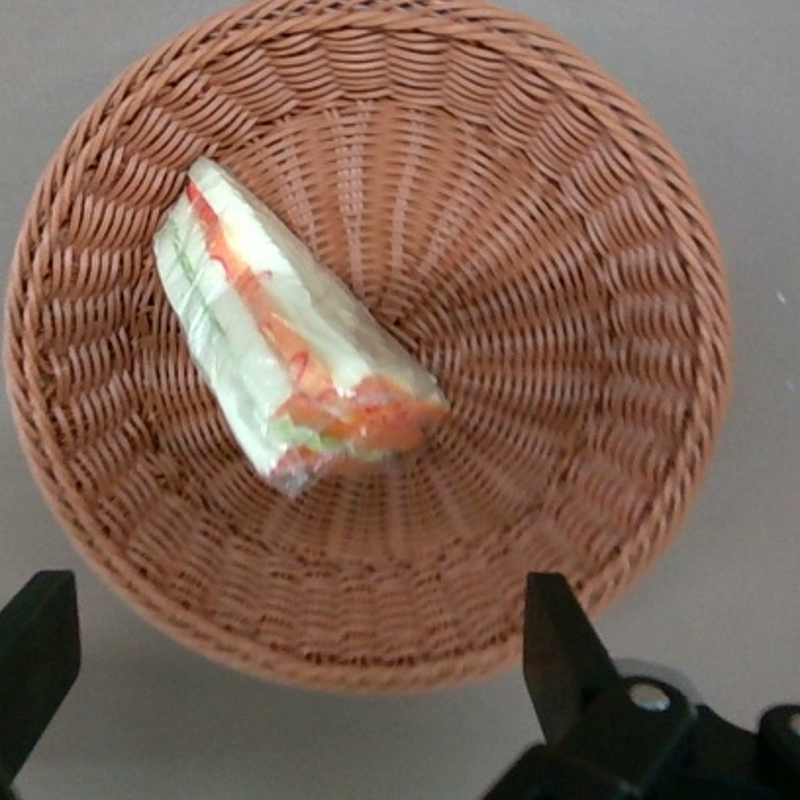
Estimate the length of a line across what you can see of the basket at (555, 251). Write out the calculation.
Real size ≈ 28.9 cm
Edges: (64, 524), (670, 147)
Size in the image = √((670 - 64)² + (524 - 147)²) = 714 px
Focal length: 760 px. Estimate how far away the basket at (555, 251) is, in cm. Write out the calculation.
Distance from the camera = focal length × real size / size in the image = 760 × 28.9 / 714 = 30.8 cm
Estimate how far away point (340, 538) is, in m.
0.363
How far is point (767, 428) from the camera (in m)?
0.362
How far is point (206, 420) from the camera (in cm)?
35.5
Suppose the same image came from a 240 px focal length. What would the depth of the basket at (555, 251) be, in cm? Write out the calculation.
Distance from the camera = focal length × real size / size in the image = 240 × 28.9 / 714 = 9.7 cm
